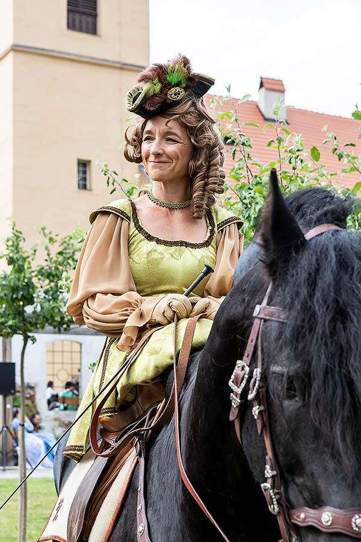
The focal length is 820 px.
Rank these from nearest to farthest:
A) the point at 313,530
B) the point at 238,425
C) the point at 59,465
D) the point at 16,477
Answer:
the point at 313,530
the point at 238,425
the point at 59,465
the point at 16,477

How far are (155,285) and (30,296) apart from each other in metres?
7.75

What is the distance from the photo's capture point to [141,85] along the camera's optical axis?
3203 mm

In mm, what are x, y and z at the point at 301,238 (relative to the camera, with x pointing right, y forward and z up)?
(278, 1890, 74)

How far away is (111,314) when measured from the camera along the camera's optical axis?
2953mm

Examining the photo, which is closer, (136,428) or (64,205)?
(136,428)

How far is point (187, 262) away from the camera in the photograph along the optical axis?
10.2 ft

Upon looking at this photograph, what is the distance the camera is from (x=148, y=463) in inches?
104

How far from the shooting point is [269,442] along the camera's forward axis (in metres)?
1.83

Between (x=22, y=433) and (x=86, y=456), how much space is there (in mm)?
6724

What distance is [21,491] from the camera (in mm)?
8438

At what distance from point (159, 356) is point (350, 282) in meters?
1.11

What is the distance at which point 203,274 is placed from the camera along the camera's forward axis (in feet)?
9.24

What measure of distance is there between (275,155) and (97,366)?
19810 mm

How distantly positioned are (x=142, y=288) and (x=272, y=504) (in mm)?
1432

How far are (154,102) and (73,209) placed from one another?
22173 millimetres

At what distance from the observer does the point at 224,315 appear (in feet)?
7.01

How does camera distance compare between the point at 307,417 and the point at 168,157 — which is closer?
the point at 307,417

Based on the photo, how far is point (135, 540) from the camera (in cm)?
254

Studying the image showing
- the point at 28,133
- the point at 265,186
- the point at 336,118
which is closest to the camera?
the point at 265,186

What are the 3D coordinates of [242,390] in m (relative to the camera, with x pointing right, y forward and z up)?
(0.15, 1.98, -0.29)

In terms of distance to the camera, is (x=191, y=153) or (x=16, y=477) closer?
(x=191, y=153)

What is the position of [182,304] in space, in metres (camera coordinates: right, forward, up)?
(0.01, 2.81, -0.11)
